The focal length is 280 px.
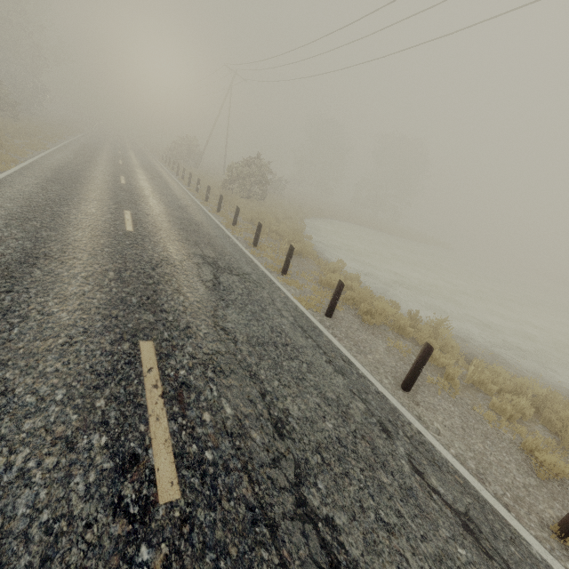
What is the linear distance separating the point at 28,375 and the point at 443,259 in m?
34.6

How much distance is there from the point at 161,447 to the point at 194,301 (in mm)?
3080

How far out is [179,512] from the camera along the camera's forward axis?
7.68ft

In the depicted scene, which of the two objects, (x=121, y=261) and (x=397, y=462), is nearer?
(x=397, y=462)

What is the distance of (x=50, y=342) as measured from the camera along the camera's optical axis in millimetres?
3570

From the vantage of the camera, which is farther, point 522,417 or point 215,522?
point 522,417

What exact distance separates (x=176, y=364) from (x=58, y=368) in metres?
1.28

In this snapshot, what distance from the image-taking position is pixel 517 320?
1534 cm

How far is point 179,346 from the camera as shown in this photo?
4.21 meters

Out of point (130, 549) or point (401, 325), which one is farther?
point (401, 325)

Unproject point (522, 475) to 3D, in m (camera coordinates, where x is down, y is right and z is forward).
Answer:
(2.89, 3.60, 4.30)

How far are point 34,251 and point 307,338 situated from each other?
5.59m

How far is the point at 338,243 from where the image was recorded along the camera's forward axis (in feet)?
66.0

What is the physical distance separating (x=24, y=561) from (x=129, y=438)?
38.5 inches

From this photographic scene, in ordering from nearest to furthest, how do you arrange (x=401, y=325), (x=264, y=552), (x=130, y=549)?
1. (x=130, y=549)
2. (x=264, y=552)
3. (x=401, y=325)

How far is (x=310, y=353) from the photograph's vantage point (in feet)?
17.1

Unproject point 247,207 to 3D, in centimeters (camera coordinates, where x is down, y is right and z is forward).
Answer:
(-509, -244, 1881)

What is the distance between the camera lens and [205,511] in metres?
2.40

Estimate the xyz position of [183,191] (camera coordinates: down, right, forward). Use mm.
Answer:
(-5674, -6163, 17375)

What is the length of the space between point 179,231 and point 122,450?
777 centimetres

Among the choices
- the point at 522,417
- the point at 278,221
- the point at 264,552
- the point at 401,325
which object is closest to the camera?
the point at 264,552

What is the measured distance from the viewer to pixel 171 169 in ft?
88.7

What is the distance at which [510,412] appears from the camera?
18.2 ft
